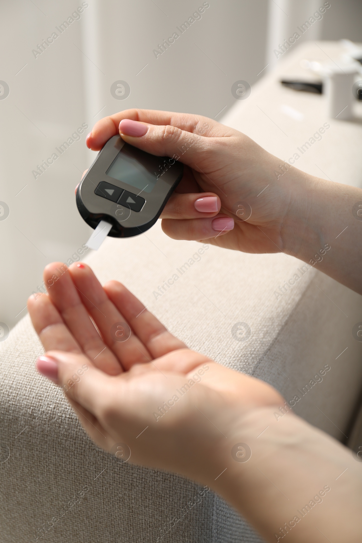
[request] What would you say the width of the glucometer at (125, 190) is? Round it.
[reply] 2 inches
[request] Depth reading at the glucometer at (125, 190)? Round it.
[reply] 16 inches
